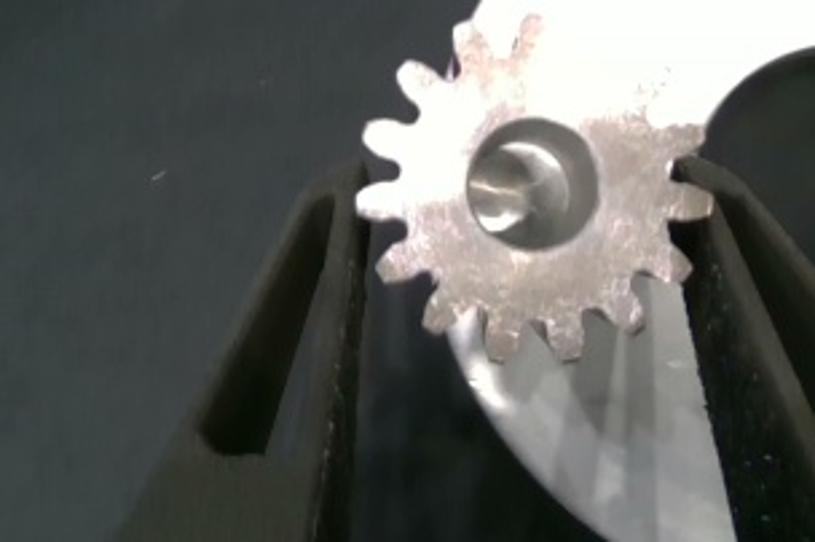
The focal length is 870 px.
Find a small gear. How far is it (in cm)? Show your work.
Position in the image: (534, 197)
Endpoints: (437, 330), (611, 69)
Size in pixels = sqrt((611 - 437)^2 + (330 - 69)^2) = 314 px
Real size: about 3.6 cm
Depth = focal length * real size / size in pixels = 870 * 3.6 / 314 = 10.0 cm
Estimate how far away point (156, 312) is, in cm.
17.2
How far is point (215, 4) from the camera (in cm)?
17.1
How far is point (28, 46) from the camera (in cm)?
17.9
